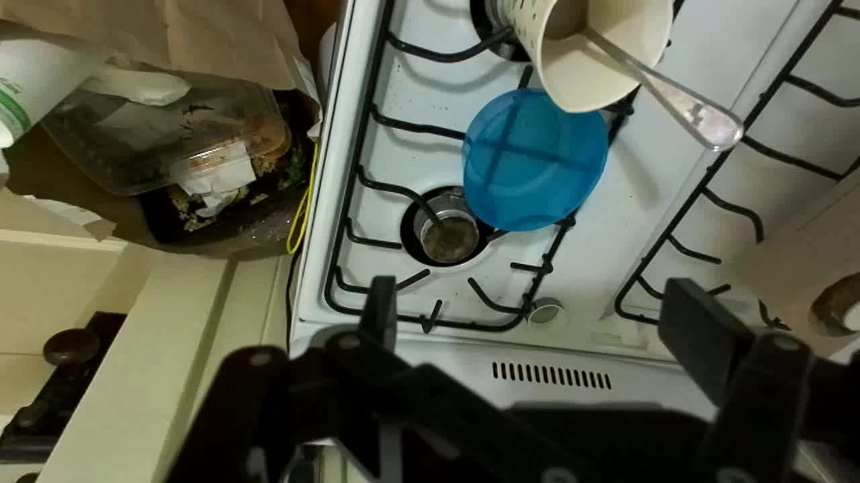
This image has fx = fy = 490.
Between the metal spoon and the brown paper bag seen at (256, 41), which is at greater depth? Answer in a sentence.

The brown paper bag is deeper.

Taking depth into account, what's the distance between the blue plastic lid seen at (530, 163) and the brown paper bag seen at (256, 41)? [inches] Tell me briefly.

Best guess: 10.3 in.

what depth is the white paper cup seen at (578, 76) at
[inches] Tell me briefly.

Approximately 14.5 in.

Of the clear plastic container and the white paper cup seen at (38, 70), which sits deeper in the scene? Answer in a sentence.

I'd go with the clear plastic container.

